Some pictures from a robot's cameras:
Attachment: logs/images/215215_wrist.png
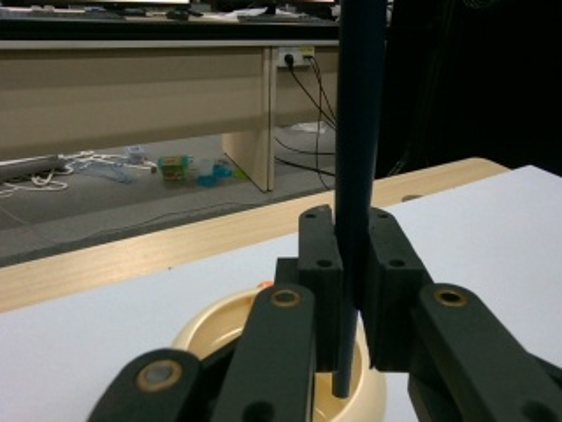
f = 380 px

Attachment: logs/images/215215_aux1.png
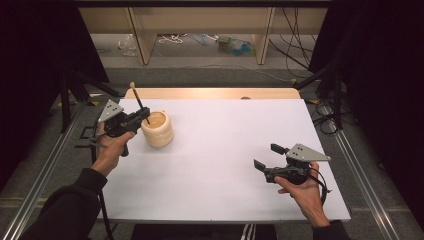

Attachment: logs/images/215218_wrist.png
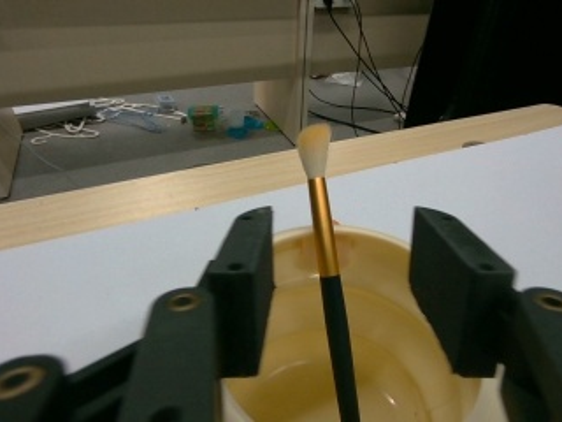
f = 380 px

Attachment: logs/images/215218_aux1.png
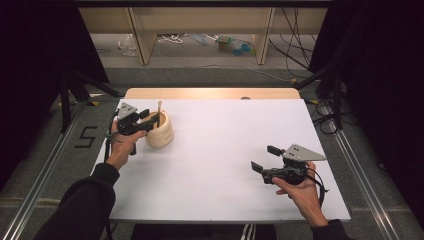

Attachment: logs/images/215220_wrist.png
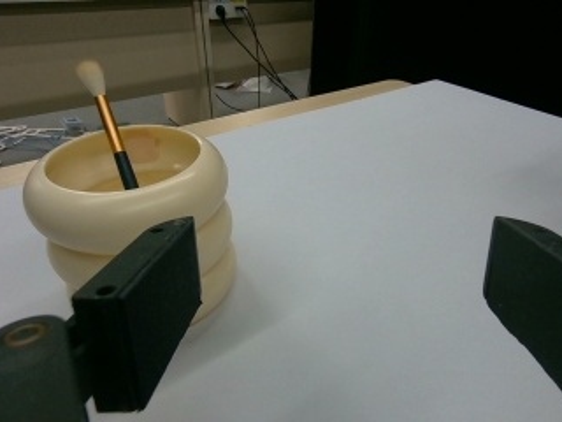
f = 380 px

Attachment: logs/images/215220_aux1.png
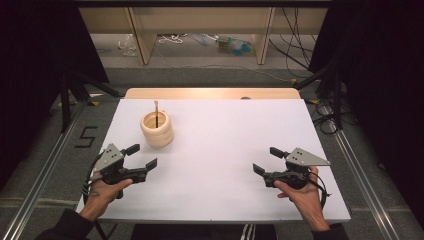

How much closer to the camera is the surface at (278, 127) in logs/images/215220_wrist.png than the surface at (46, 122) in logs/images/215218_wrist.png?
1.42 m.
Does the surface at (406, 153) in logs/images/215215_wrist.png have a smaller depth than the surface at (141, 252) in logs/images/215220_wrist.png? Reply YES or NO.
NO.
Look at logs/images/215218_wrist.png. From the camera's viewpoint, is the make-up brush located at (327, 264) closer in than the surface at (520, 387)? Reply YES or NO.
NO.
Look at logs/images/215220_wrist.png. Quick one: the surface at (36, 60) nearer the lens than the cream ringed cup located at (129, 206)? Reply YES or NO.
NO.
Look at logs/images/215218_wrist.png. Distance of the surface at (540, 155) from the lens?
0.40 m.
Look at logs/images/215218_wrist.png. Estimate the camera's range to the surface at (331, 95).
2.19 m.
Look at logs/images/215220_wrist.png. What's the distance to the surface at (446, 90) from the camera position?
0.63 m.
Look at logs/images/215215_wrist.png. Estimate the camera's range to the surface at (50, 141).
1.37 m.
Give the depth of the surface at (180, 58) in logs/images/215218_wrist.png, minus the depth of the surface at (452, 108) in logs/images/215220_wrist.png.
0.82 m.
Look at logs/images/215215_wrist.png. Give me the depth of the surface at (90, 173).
2.02 m.
